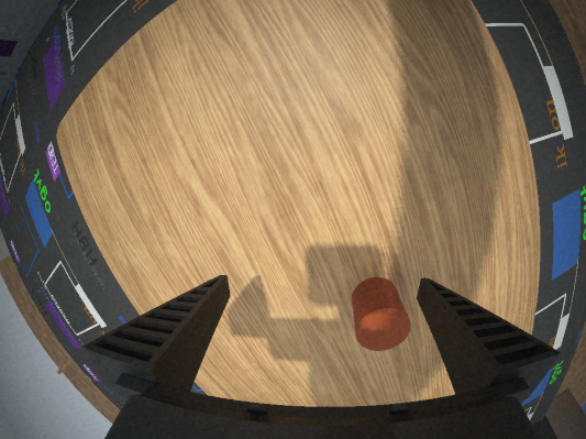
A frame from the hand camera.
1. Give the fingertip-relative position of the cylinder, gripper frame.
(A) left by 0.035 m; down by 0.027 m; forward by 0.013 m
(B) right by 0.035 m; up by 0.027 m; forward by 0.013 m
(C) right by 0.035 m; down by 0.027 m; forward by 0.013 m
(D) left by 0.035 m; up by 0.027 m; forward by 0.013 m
(C)
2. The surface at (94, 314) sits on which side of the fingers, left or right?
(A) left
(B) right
(A)
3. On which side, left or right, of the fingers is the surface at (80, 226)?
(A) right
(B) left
(B)
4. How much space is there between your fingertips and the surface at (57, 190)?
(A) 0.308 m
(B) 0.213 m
(A)
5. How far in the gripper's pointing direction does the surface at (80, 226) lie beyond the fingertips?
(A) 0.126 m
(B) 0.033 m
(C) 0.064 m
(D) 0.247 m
(C)
